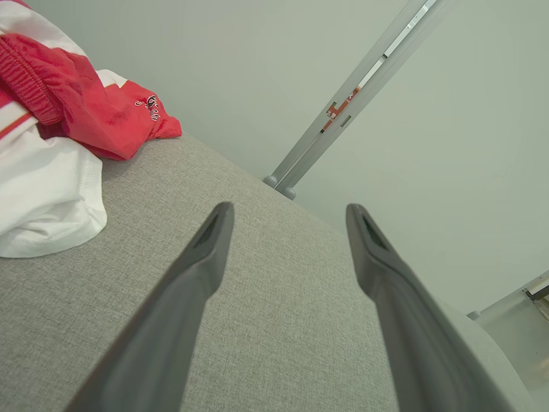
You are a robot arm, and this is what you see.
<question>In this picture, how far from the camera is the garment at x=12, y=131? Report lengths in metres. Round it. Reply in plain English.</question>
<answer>Depth: 0.17 meters.</answer>
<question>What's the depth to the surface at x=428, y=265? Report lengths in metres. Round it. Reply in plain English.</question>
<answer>The depth is 0.97 meters.</answer>
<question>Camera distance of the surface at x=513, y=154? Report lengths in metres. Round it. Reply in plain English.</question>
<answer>I'd say 0.73 meters.</answer>
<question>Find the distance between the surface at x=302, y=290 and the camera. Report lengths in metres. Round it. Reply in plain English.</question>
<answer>About 0.32 meters from the camera.</answer>
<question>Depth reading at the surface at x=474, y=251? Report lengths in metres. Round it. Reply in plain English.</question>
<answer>That's 0.93 meters.</answer>
